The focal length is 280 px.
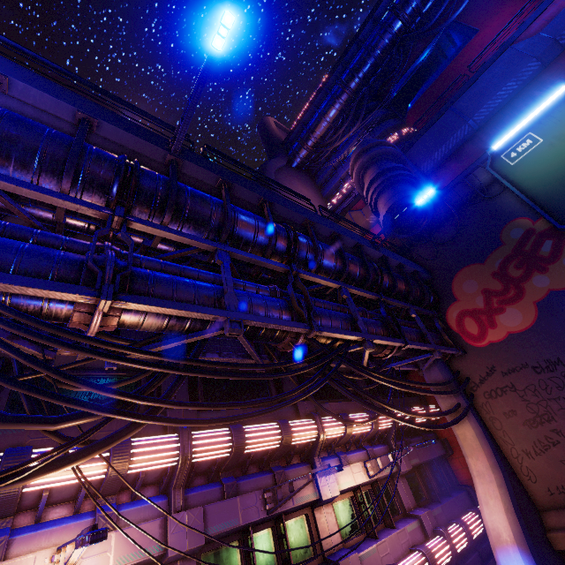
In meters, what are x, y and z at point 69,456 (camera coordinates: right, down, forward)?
(-3.09, 2.53, 4.09)

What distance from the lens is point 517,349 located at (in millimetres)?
12773

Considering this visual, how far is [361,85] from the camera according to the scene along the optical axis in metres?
34.2

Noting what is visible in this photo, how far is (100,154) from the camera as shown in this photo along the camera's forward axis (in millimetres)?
6215

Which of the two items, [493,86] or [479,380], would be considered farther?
[493,86]

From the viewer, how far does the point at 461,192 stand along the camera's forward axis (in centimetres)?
1577

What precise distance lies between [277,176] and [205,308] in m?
31.5

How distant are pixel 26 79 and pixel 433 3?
4223 cm

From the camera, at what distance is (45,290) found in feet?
14.2

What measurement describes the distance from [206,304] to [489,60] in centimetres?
2446

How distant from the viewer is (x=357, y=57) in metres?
32.8

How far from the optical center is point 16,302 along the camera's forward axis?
4.62 m

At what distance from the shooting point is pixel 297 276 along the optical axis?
29.6 feet

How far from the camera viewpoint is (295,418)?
35.3ft

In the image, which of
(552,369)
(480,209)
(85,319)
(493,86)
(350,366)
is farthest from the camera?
(493,86)

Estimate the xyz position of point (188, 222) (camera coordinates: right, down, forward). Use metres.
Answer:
(-2.42, -1.54, 7.29)

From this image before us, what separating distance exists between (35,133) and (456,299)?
17.6m

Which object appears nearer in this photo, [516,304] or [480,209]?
[516,304]

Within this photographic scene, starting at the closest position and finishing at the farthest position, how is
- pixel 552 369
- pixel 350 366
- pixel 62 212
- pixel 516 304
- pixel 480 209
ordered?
pixel 62 212 → pixel 350 366 → pixel 552 369 → pixel 516 304 → pixel 480 209

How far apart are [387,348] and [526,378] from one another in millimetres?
6922

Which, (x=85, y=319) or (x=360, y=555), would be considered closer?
(x=85, y=319)

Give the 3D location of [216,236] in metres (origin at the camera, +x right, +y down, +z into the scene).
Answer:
(-1.82, -1.28, 7.80)

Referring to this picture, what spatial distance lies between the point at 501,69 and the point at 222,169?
19.9m
